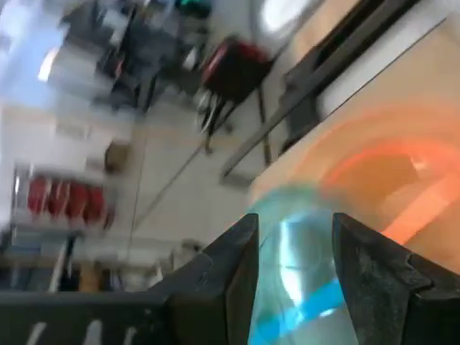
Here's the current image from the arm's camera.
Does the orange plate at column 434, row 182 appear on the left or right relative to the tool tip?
right
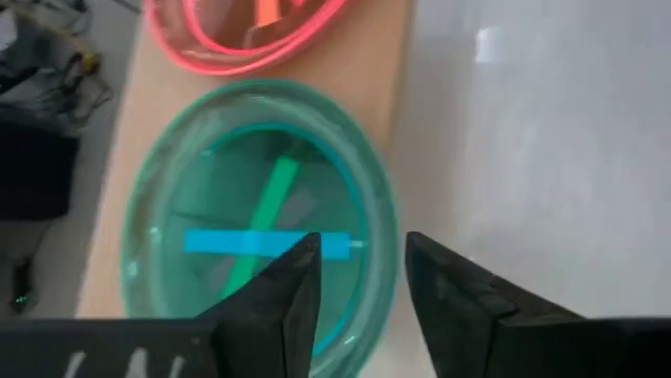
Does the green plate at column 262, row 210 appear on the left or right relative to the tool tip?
left
